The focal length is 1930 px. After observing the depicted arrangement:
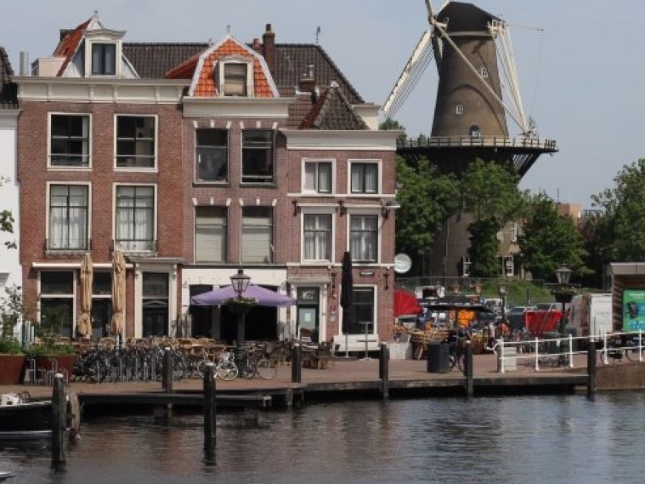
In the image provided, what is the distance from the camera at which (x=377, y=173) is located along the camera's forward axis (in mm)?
78756

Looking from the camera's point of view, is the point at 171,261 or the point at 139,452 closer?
the point at 139,452

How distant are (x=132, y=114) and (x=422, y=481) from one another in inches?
1496

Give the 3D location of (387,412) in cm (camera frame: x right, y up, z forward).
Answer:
(194, -507, 5747)

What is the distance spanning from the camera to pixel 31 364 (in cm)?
5624

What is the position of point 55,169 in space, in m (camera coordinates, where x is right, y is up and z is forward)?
(-10.42, 2.82, 75.72)

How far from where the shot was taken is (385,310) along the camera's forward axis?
78.8 metres

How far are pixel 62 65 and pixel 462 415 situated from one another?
2763 cm

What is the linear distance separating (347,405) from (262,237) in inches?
762

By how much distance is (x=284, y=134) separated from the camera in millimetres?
77759

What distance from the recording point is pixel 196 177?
77355 mm

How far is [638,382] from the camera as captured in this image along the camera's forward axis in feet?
220

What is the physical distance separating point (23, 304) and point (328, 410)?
1837 centimetres

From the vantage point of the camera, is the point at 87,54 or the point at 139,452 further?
the point at 87,54

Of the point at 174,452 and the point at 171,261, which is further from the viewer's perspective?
the point at 171,261

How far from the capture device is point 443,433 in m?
51.0

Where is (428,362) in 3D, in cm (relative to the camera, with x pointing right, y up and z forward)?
(366, -415, 6655)

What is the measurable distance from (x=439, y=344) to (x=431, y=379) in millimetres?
3590

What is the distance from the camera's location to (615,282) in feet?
260

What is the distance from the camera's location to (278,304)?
2791 inches

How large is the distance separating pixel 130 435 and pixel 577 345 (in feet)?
106
